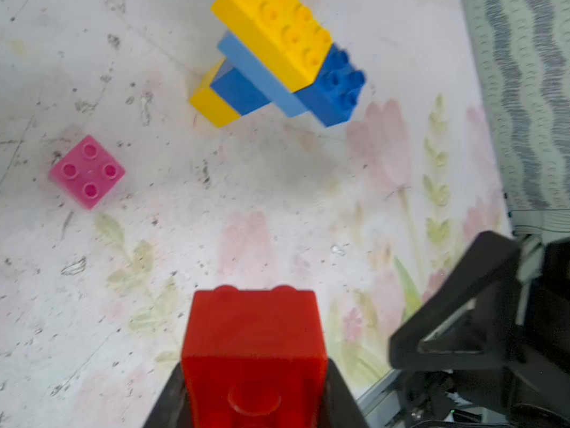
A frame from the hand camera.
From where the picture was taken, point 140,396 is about 25cm away.
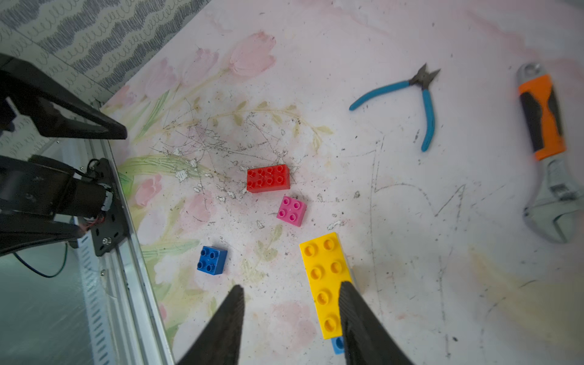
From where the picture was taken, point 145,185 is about 40cm away.
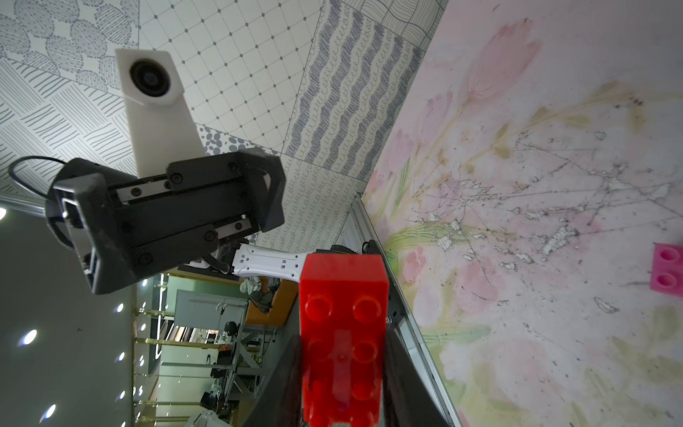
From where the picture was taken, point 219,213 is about 19cm away.
